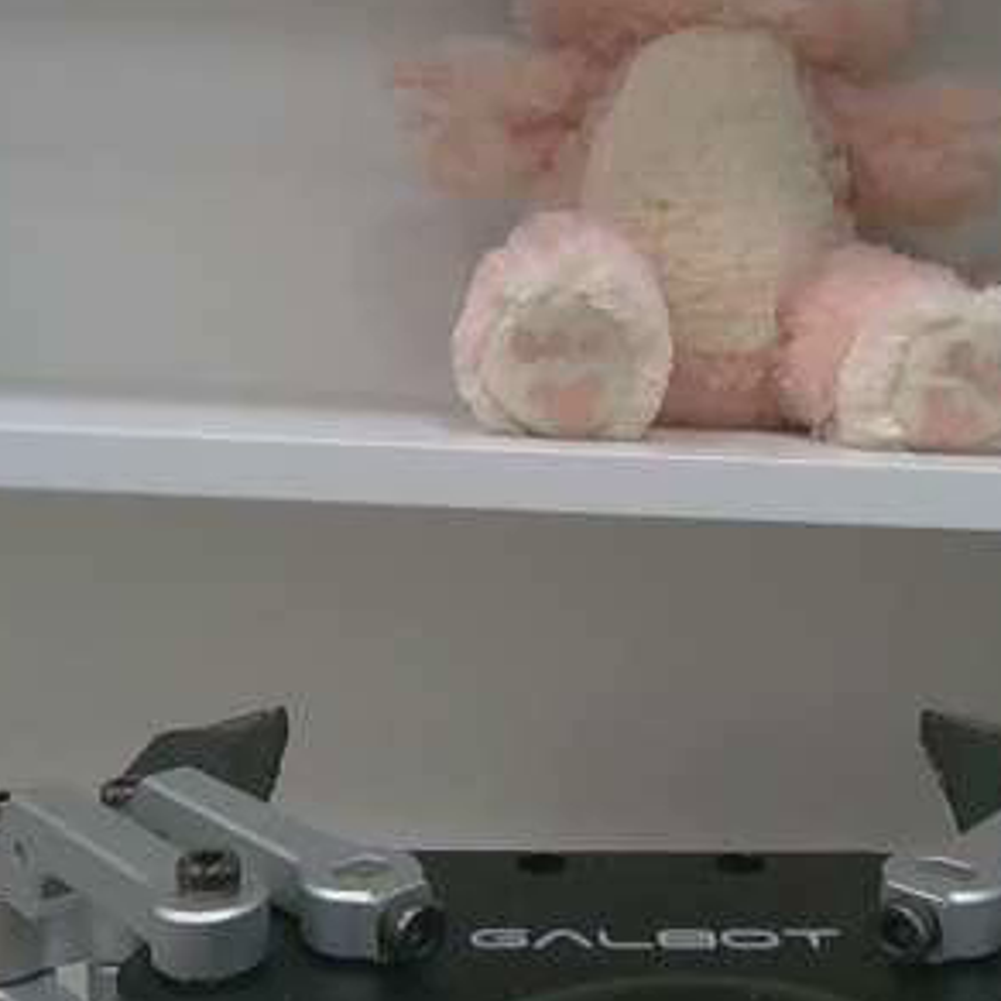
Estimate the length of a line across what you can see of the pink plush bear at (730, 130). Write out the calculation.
Real size ≈ 20.2 cm
Opposite edges: (450, 186), (958, 86)
Size in pixels = sqrt((958 - 450)^2 + (186 - 86)^2) = 518 px
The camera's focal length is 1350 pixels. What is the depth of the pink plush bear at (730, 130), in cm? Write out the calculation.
Distance from the camera = focal length * real size / size in pixels = 1350 * 20.2 / 518 = 52.6 cm
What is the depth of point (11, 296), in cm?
62.2
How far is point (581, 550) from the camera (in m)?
0.64
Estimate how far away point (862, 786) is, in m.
0.65
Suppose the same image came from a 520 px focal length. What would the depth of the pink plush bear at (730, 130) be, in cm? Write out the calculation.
Distance from the camera = focal length * real size / size in pixels = 520 * 20.2 / 518 = 20.3 cm
